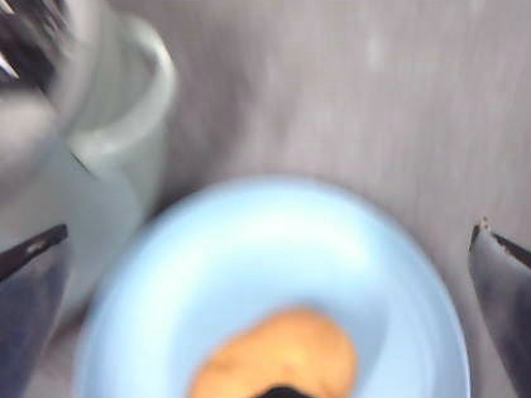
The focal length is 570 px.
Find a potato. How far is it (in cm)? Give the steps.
Pixel: (282, 361)
Edges: (191, 385), (354, 353)
Span in pixels = sqrt((354 - 191)^2 + (385 - 353)^2) = 166 px
Physical span: about 7.7 cm
Distance from the camera = focal length * physical span / span in pixels = 570 * 7.7 / 166 = 26.4 cm
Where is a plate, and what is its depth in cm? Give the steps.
Pixel: (276, 248)
Edges: (94, 306), (454, 306)
Span in pixels = 454 - 94 = 360 px
Physical span: about 19.2 cm
Distance from the camera = focal length * physical span / span in pixels = 570 * 19.2 / 360 = 30.4 cm
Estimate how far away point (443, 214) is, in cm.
34.2
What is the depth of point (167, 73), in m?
0.26
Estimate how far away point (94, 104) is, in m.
0.26
